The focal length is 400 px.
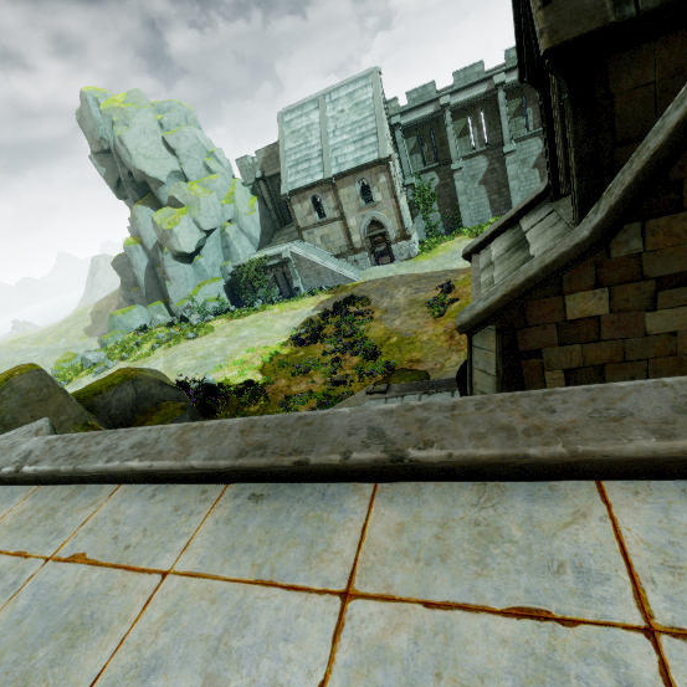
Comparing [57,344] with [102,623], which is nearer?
[102,623]

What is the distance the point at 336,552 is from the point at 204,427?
6.37ft

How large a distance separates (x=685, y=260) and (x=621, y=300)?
0.82 metres

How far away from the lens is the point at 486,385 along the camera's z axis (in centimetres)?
694

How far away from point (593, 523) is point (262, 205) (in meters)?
38.2

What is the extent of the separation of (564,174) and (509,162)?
1011 inches

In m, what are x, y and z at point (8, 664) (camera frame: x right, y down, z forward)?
(-2.04, 1.95, 2.31)

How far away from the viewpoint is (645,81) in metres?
5.37

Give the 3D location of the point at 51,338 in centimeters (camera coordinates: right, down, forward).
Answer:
(-4884, -84, 6414)

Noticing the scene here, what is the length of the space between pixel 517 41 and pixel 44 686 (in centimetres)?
1002

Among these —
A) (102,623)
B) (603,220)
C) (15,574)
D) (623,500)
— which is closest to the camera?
(623,500)

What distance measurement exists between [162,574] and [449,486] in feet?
6.50

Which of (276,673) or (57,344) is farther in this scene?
(57,344)

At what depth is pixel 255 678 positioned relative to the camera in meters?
1.85

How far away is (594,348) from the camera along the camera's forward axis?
6335 mm

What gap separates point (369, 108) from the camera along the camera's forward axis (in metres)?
29.2

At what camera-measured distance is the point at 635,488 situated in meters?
2.17

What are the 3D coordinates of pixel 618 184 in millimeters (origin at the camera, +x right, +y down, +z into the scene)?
(3543, -2060, 5343)

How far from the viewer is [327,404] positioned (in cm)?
1542

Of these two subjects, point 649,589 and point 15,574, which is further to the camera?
point 15,574

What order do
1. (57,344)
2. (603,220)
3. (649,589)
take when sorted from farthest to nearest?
(57,344), (603,220), (649,589)

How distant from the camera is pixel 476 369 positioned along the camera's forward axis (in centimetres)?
706

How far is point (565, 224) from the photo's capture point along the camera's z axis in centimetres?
695
